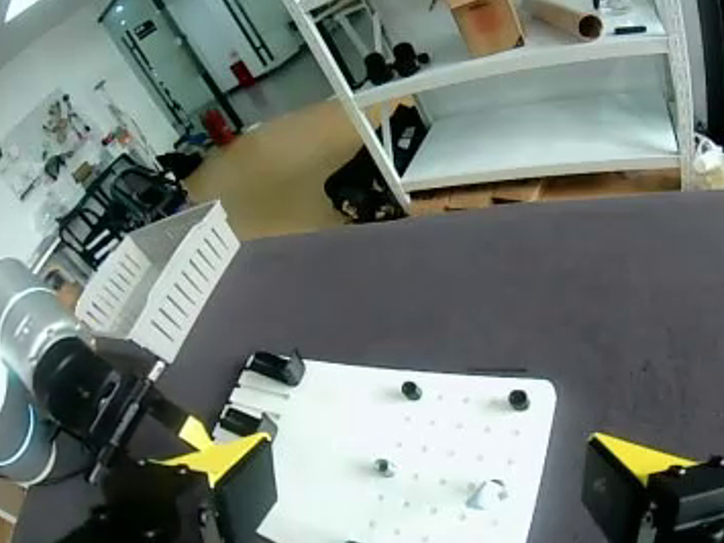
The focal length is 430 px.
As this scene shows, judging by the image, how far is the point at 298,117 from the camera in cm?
377.9

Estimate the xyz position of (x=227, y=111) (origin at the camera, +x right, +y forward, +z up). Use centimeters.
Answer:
(-151.3, 432.2, 172.3)

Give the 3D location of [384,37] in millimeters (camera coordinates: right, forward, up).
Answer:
(59, 1699, 1025)

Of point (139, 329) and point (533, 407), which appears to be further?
point (139, 329)

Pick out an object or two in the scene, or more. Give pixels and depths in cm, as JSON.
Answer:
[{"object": "white board", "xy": [427, 421], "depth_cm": 28.5}]

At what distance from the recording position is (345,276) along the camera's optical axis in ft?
1.495

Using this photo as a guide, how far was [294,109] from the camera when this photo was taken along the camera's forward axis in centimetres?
409.4

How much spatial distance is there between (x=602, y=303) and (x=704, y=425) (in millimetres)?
122

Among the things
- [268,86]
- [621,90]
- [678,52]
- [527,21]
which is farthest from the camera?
[268,86]

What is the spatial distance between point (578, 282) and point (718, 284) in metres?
0.114

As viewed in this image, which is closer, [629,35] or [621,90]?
[629,35]

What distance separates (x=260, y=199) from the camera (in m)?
2.819

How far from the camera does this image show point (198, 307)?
0.572 meters

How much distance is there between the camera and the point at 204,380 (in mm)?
461

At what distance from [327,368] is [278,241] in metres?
0.264

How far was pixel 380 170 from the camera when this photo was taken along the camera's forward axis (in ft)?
5.696

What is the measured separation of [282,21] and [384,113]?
2.332m

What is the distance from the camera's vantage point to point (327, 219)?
2.161 metres
